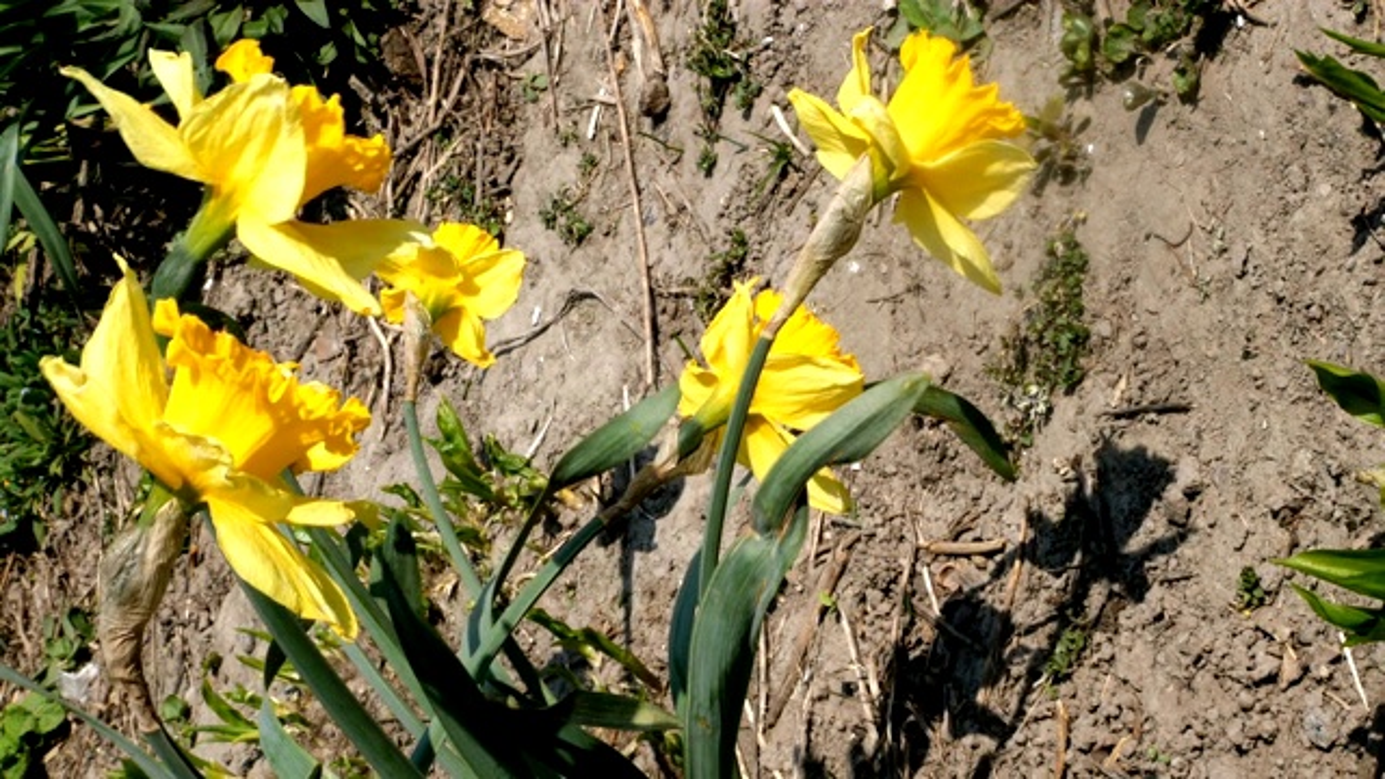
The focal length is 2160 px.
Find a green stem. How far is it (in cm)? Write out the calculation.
Pixel: (730, 459)
Edges: (697, 600), (767, 329)
Size in the image = √((767 - 697)² + (600 - 329)²) = 280 px
Physical size ≈ 7.1 cm
Depth = focal length × physical size / size in the image = 2160 × 7.1 / 280 = 54.8 cm
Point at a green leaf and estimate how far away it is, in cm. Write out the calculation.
Pixel: (836, 444)
Edges: (752, 513), (922, 375)
Size in the image = √((922 - 752)² + (513 - 375)²) = 219 px
Physical size ≈ 5.6 cm
Depth = focal length × physical size / size in the image = 2160 × 5.6 / 219 = 55.2 cm
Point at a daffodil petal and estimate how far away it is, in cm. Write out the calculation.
Pixel: (120, 379)
Edges: (117, 258), (159, 479)
Size in the image = √((159 - 117)² + (479 - 258)²) = 225 px
Physical size ≈ 5.1 cm
Depth = focal length × physical size / size in the image = 2160 × 5.1 / 225 = 49.0 cm
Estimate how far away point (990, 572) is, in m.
0.744
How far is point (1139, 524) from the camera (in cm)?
71.7
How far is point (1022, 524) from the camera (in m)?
0.742
